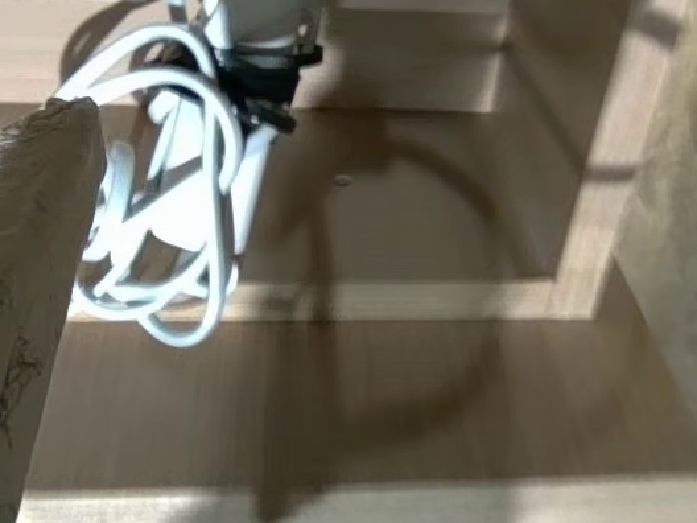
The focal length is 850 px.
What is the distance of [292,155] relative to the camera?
0.374 meters

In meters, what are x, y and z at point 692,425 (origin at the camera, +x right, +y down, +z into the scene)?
(0.118, 0.056, 0.294)

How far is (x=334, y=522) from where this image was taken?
273mm

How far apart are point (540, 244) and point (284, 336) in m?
0.106

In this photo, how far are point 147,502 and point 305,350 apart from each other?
76mm

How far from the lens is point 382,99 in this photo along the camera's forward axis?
15.74 inches

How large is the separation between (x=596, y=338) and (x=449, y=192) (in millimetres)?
88

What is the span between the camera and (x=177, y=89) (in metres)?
0.264

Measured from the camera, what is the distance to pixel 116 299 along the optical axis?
29.4 centimetres

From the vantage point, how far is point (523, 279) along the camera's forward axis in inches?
12.68

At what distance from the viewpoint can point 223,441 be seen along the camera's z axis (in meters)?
0.282

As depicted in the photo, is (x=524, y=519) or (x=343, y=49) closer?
(x=524, y=519)

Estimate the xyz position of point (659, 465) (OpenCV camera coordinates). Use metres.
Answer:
(0.102, 0.067, 0.282)

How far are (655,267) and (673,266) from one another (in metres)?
0.024

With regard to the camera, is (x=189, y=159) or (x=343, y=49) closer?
(x=189, y=159)

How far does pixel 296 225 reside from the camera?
1.116ft

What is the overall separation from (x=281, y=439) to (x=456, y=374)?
6.7cm

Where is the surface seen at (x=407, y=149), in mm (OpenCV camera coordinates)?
(26, -51, 381)

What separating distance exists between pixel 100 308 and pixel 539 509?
0.528 feet

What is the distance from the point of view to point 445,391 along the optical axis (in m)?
0.300
